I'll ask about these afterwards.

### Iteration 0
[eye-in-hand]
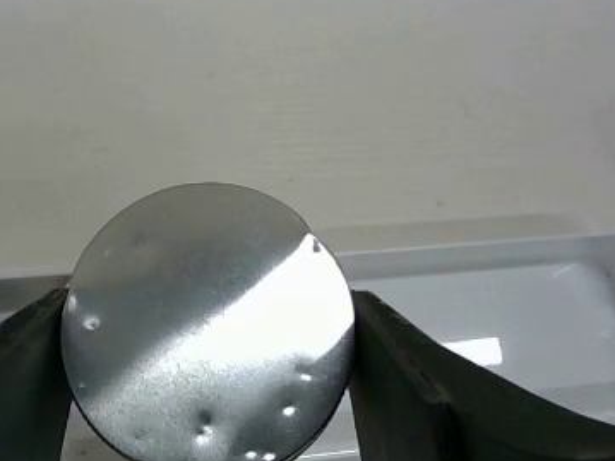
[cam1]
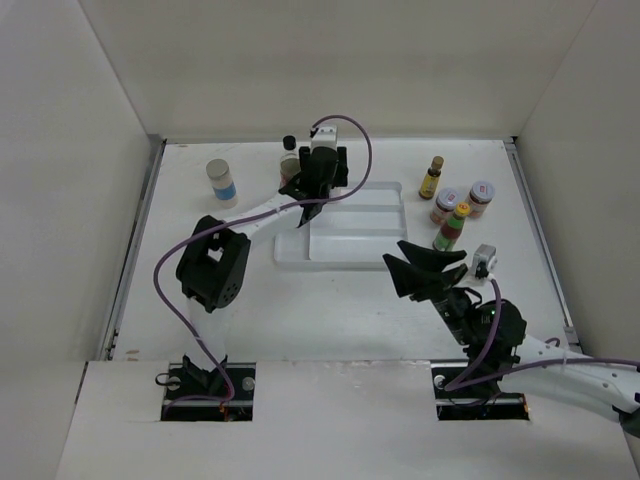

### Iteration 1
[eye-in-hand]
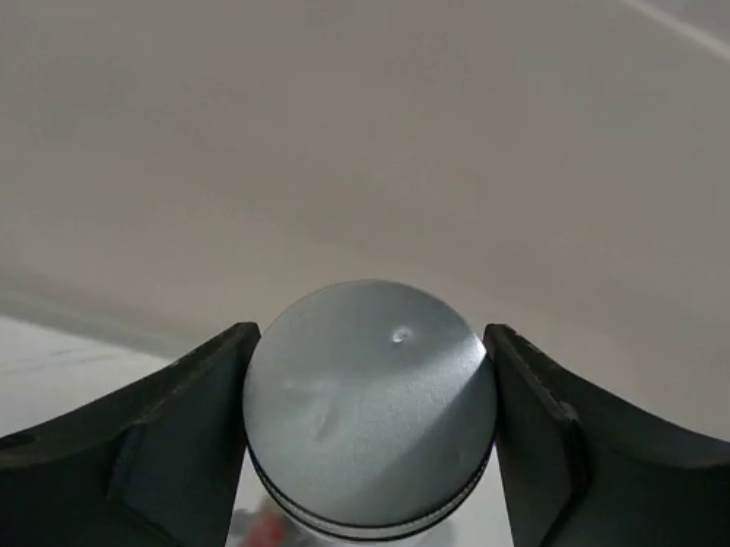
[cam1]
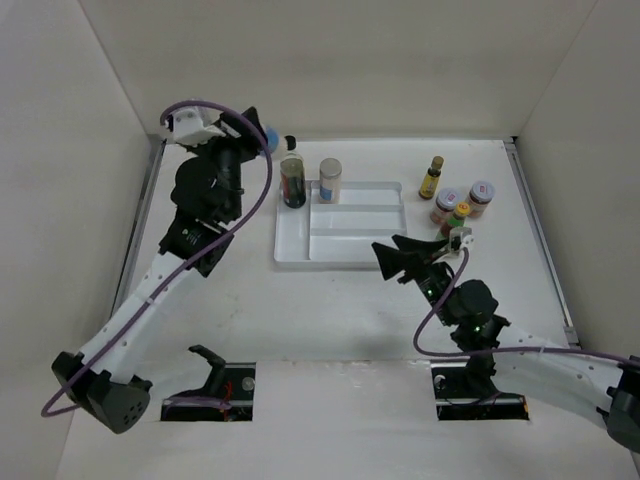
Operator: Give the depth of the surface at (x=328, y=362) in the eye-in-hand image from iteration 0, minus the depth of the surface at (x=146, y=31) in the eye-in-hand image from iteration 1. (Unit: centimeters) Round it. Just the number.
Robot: -36
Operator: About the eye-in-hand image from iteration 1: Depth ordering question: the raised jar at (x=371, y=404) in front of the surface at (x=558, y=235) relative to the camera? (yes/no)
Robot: Yes
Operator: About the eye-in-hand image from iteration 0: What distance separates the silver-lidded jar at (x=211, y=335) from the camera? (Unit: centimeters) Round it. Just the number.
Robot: 12
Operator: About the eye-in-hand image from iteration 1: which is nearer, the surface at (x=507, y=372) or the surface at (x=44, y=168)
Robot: surface at (x=507, y=372)
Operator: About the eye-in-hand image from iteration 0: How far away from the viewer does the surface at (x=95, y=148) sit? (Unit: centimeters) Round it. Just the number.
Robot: 32
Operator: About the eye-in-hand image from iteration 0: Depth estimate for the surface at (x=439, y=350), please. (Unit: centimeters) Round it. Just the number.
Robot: 11
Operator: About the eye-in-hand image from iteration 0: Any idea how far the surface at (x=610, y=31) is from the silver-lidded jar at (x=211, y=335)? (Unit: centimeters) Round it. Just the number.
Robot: 37
